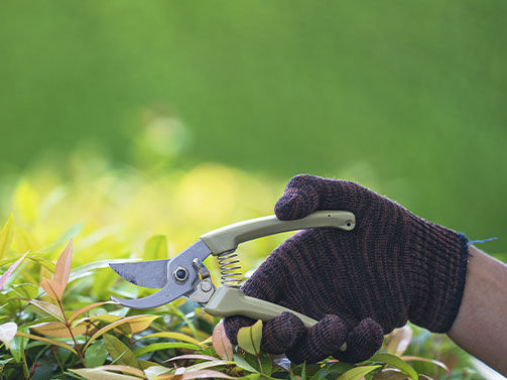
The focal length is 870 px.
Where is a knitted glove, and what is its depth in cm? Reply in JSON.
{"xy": [355, 274], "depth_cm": 66.6}
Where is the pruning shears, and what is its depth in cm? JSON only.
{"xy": [226, 253], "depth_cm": 63.4}
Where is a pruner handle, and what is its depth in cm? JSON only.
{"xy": [273, 227], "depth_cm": 63.6}
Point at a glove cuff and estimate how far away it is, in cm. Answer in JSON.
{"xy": [435, 274], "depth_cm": 67.8}
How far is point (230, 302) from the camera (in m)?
0.61
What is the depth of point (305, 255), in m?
0.66
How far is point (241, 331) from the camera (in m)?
0.59
